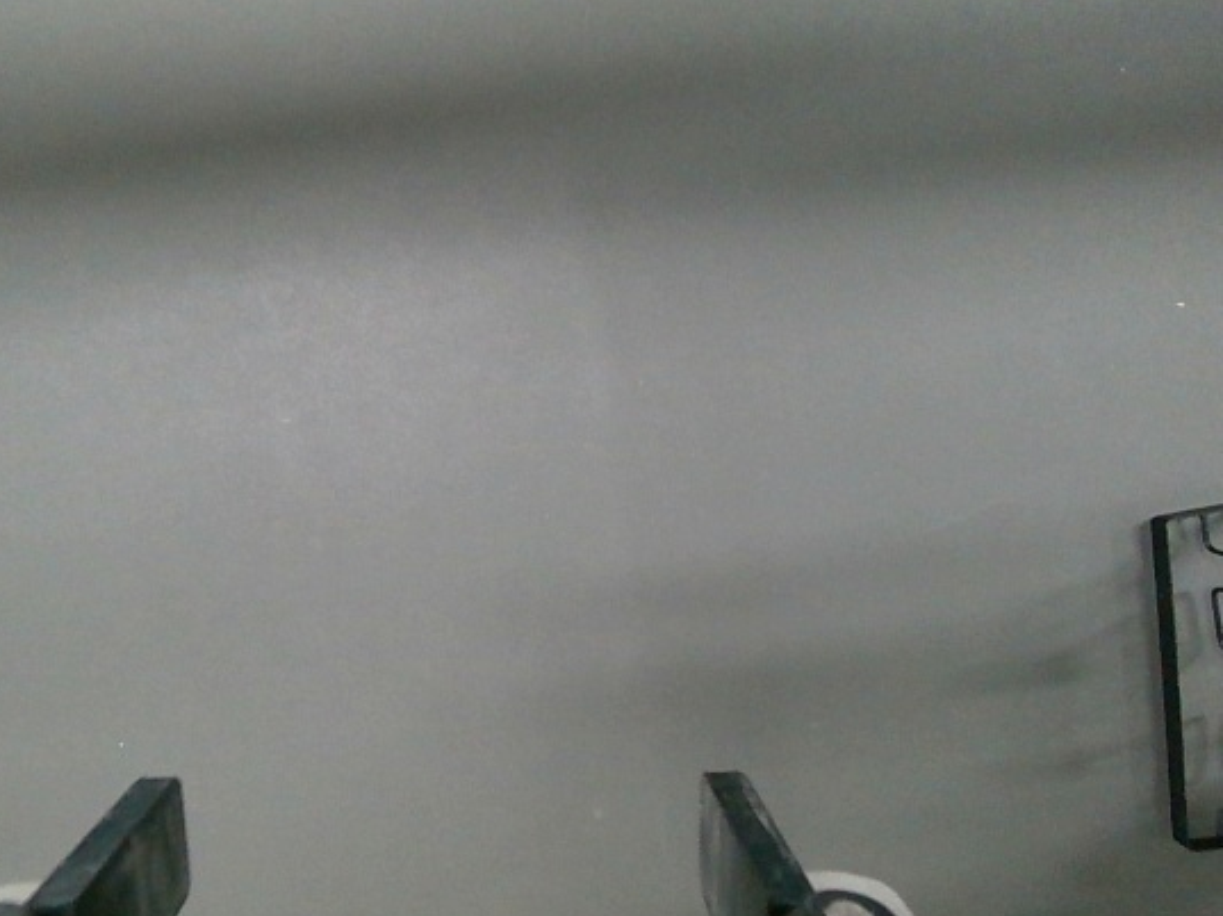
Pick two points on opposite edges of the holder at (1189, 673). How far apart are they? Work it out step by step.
Physical span: about 22.4 cm
Edge pixels: (1185, 511), (1185, 846)
Span in pixels = 846 - 511 = 335 px
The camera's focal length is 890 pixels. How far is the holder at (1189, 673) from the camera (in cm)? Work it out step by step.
Distance from the camera = focal length * physical span / span in pixels = 890 * 22.4 / 335 = 59.5 cm
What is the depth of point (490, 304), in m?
0.569
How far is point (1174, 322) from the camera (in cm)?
55.8
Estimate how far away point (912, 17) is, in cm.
54.5
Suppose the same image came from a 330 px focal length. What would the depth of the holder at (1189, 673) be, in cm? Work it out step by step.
Distance from the camera = focal length * physical span / span in pixels = 330 * 22.4 / 335 = 22.1 cm
